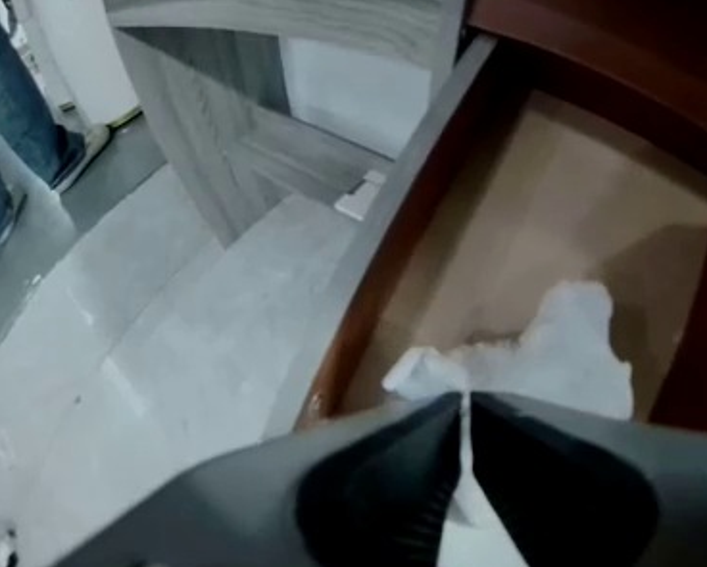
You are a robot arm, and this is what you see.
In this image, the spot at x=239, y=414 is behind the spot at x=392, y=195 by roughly 23.6 inches.
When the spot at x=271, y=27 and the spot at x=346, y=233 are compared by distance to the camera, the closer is the spot at x=271, y=27.
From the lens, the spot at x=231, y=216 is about 35.1 inches away.
